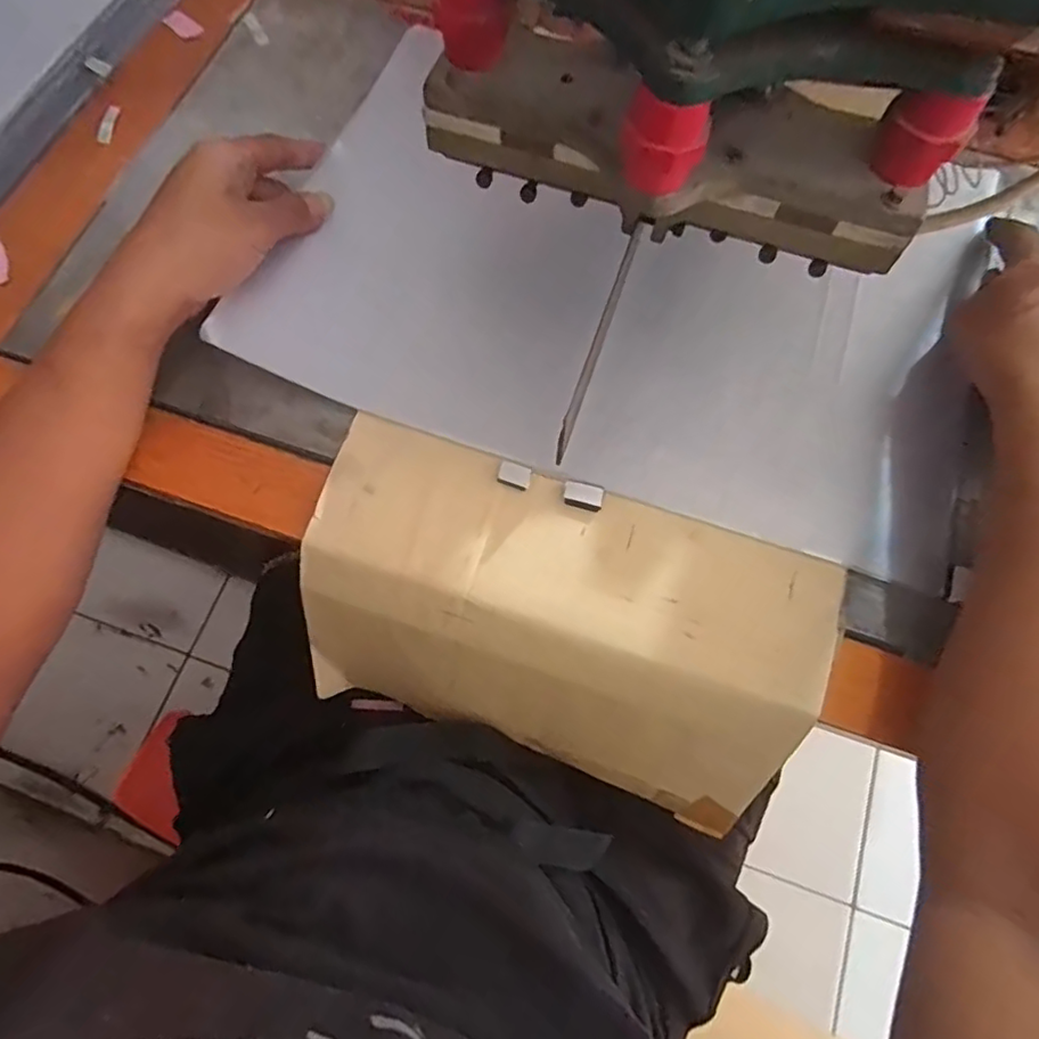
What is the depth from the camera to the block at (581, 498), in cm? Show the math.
Edges: (563, 491), (603, 501)
Actual size across the line of sight ≈ 2.5 cm
Size in the image = √((603 − 563)² + (501 − 491)²) = 41 px
Focal length ≈ 630 px
Depth = focal length × actual size ÷ size in the image = 630 × 2.5 ÷ 41 = 38.4 cm
